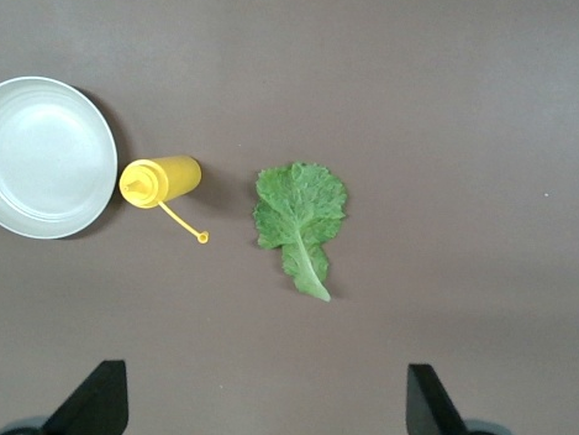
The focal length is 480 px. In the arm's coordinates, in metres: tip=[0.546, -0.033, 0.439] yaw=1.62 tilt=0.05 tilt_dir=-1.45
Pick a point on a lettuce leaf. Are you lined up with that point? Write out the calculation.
Lettuce leaf: pixel (298, 214)
Going straight down, the gripper lands at: (307, 208)
Error right in the picture ~ -0.012 m
Error up in the picture ~ -0.006 m
Picture right, in the arm's axes = (cos(yaw), sin(yaw)) = (cos(1.62), sin(1.62)) = (-0.049, 0.999)
Picture up, in the arm's axes = (-sin(yaw), cos(yaw)) = (-0.999, -0.049)
Move = error right * picture right + error up * picture up = -0.012 * (-0.049, 0.999) + (-0.006) * (-0.999, -0.049) = (0.007, -0.012) m
New position = tip + move = (0.546, -0.033) + (0.007, -0.012) = (0.553, -0.045) m
Distance to move = sqrt(0.007**2 + (-0.012)**2) = 0.014 m
Lined up (within 0.02 m)? 0.014 < 0.02, so yes
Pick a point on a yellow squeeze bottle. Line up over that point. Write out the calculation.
Yellow squeeze bottle: pixel (156, 181)
Going straight down, the gripper lands at: (307, 208)
Error right in the picture ~ -0.145 m
Error up in the picture ~ 0.045 m
Picture right, in the arm's axes = (cos(yaw), sin(yaw)) = (cos(1.62), sin(1.62)) = (-0.049, 0.999)
Picture up, in the arm's axes = (-sin(yaw), cos(yaw)) = (-0.999, -0.049)
Move = error right * picture right + error up * picture up = -0.145 * (-0.049, 0.999) + 0.045 * (-0.999, -0.049) = (-0.038, -0.147) m
New position = tip + move = (0.546, -0.033) + (-0.038, -0.147) = (0.508, -0.180) m
Distance to move = sqrt((-0.038)**2 + (-0.147)**2) = 0.152 m
Already lined up (within 0.02 m)? 0.152 >= 0.02, so no
